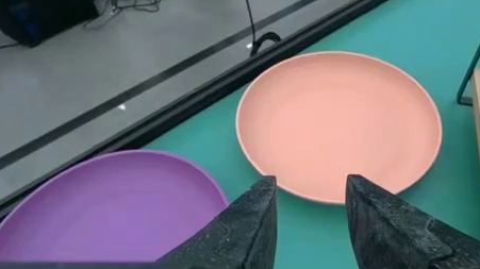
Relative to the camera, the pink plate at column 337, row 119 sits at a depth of 36cm.
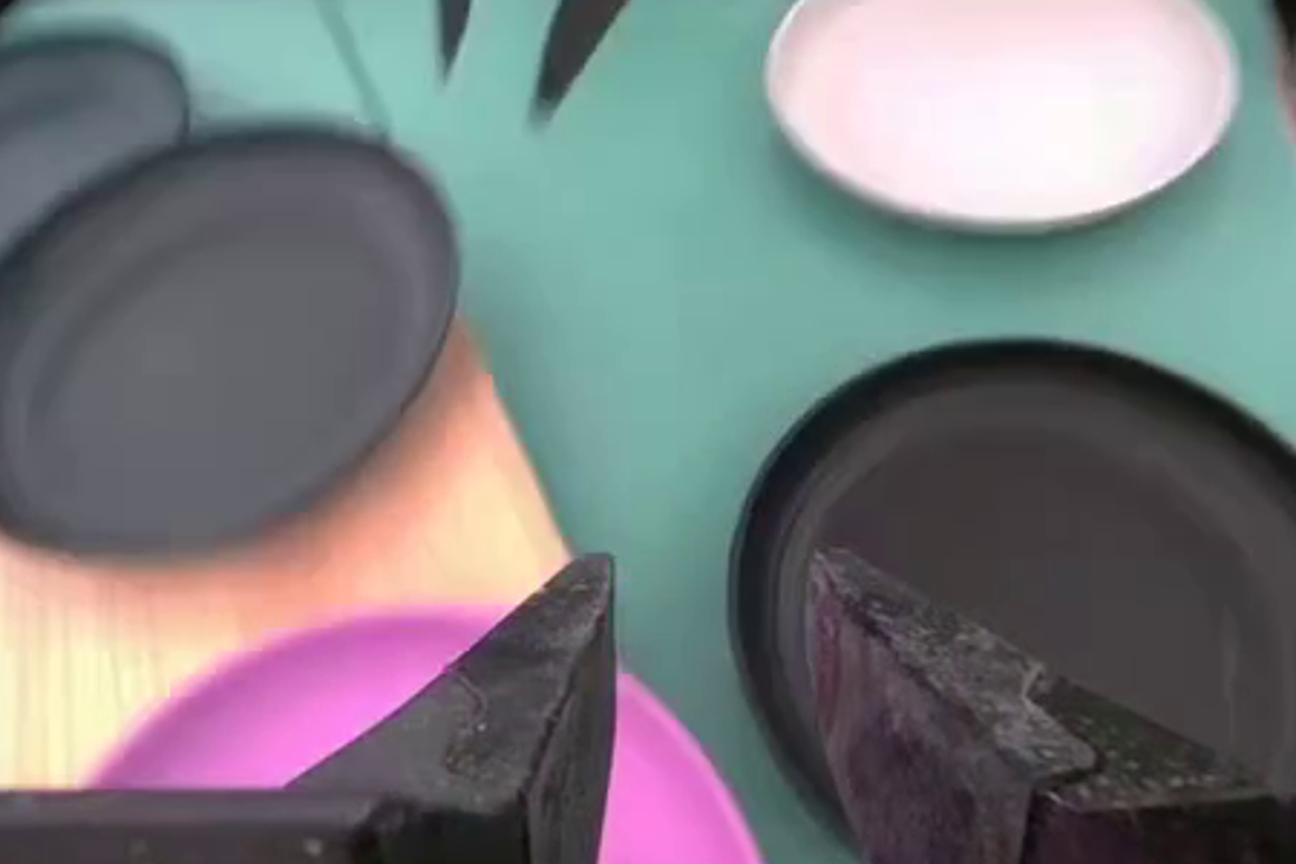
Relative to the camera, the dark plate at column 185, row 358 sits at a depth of 34cm.
